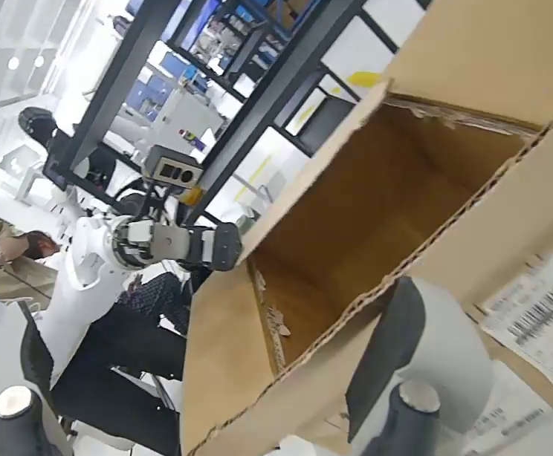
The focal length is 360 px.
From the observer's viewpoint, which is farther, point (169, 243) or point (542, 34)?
point (169, 243)

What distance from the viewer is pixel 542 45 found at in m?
0.24

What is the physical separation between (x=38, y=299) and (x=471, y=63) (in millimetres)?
1049

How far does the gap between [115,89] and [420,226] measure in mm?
718

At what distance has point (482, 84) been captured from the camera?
0.890ft

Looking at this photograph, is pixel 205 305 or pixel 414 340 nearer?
pixel 414 340

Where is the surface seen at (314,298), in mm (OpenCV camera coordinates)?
(47, 95, 459)

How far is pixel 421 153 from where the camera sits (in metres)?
0.47

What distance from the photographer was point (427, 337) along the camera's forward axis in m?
0.08

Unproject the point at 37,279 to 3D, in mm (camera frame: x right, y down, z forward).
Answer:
(-674, 149, 917)

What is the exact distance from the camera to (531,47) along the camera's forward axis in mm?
251

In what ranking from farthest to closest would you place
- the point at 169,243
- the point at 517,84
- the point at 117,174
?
the point at 117,174
the point at 169,243
the point at 517,84

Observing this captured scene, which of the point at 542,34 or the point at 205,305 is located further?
the point at 205,305

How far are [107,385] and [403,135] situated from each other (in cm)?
89.5

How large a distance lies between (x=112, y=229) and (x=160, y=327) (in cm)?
70.7

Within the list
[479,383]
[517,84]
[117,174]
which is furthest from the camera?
[117,174]

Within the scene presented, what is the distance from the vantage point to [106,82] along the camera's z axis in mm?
747

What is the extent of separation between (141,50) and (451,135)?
2.413 ft

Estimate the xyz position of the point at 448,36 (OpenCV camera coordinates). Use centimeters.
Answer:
(15.0, -16.7, 34.2)

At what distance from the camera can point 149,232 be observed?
38.0 centimetres

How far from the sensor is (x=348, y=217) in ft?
1.63

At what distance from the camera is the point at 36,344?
3.56 inches

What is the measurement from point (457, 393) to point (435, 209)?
42.3 cm
